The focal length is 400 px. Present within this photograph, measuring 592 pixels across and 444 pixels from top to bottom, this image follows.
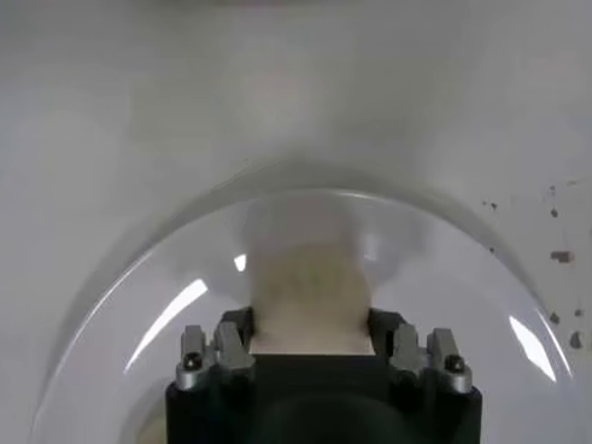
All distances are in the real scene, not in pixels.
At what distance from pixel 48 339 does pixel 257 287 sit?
130 mm

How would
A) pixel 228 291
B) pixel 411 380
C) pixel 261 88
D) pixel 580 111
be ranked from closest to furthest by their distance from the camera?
pixel 411 380, pixel 228 291, pixel 261 88, pixel 580 111

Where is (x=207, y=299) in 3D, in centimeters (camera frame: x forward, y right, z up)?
(23.4, -5.2, -4.6)

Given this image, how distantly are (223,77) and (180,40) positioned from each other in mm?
38

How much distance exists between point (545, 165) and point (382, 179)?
11.8 cm

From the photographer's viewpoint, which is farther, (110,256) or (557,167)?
(557,167)

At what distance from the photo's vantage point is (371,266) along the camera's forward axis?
0.804 ft

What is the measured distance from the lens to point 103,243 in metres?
0.246

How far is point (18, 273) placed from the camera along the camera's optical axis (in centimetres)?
24.0

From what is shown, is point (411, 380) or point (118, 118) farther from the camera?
point (118, 118)

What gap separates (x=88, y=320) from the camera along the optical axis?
21.3 centimetres

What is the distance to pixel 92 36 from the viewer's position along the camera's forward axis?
0.854 feet

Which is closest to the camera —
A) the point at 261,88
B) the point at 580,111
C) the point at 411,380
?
the point at 411,380

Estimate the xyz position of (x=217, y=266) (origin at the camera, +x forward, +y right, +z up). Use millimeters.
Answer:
(232, -46, -26)

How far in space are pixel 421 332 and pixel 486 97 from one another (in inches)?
6.65

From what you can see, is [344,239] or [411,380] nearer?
[411,380]

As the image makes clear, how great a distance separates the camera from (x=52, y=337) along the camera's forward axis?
0.238 m

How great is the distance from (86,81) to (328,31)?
164 millimetres

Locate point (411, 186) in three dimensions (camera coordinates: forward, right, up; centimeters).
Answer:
(26.9, 7.7, 2.4)

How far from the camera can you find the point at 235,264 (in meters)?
0.235

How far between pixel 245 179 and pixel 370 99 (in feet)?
0.331

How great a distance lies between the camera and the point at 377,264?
0.245m

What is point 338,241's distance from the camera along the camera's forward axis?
0.241 m
